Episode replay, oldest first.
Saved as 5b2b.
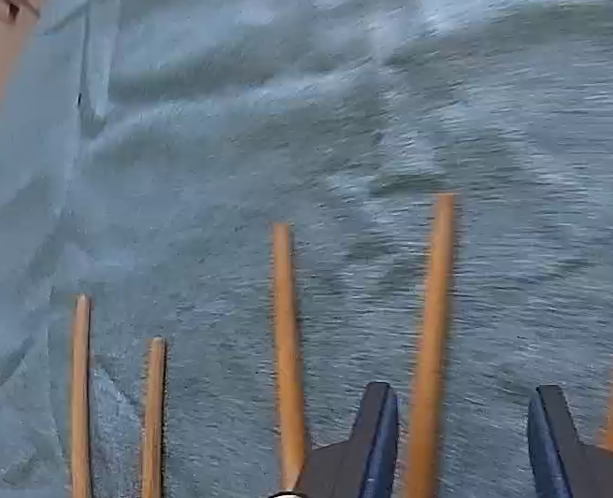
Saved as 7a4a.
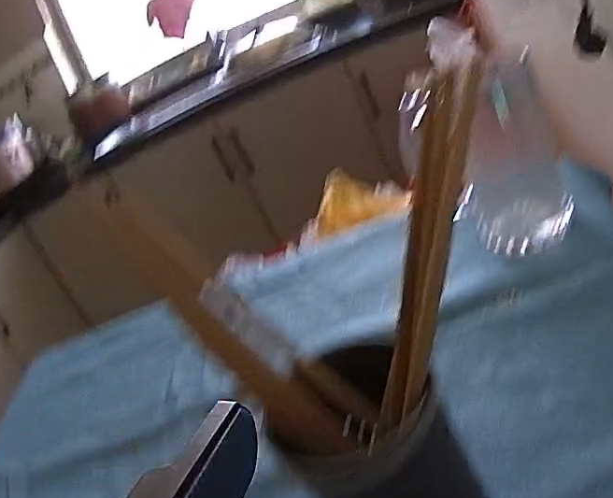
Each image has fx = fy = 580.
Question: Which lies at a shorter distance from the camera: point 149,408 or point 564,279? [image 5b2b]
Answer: point 564,279

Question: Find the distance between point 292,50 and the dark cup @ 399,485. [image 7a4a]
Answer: 143.8 centimetres

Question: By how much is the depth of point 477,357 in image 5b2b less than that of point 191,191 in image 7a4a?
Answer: 144.4 centimetres

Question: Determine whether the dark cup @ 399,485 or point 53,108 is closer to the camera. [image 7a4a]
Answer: the dark cup @ 399,485

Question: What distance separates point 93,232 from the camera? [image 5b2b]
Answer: 23.6 centimetres

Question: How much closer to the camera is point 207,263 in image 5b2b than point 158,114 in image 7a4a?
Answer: 147.6 centimetres

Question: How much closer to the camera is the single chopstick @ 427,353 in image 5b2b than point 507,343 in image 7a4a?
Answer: 22.0 centimetres

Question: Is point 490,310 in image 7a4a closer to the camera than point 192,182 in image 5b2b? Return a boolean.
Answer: false

